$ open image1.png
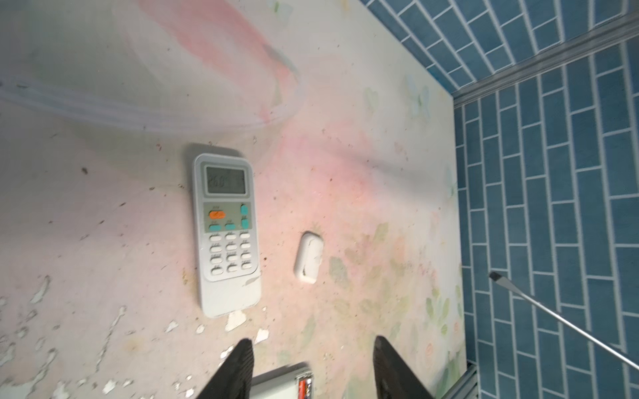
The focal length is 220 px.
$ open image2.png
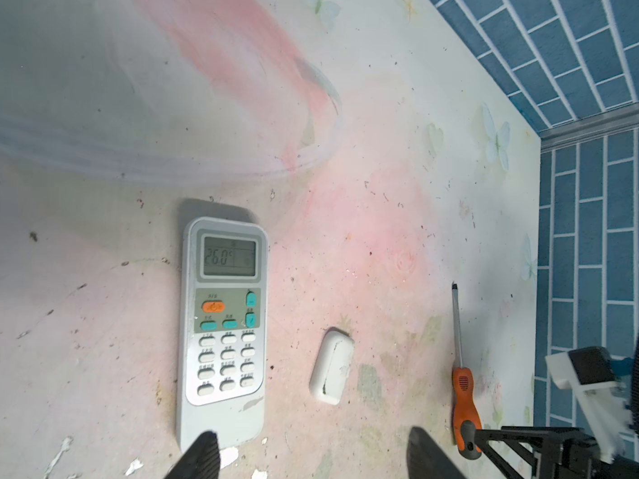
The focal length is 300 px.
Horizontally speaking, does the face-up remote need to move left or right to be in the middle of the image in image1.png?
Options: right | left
right
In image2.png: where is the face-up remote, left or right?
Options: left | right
left
